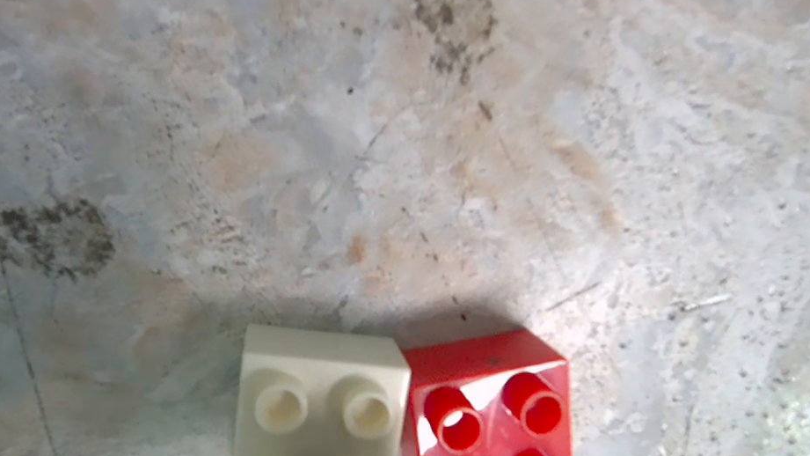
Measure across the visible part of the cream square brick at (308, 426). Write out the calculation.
True size ≈ 3.1 cm
Opposite edges: (235, 419), (402, 436)
Size in the image = sqrt((402 - 235)^2 + (436 - 419)^2) = 168 px
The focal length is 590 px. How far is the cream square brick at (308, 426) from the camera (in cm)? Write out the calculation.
Distance = focal length * true size / size in the image = 590 * 3.1 / 168 = 10.9 cm
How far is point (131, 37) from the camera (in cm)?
11.1
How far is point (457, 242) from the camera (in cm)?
12.7
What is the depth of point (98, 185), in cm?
11.7
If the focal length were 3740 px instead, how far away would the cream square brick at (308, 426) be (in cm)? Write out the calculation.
Distance = focal length * true size / size in the image = 3740 * 3.1 / 168 = 69.0 cm
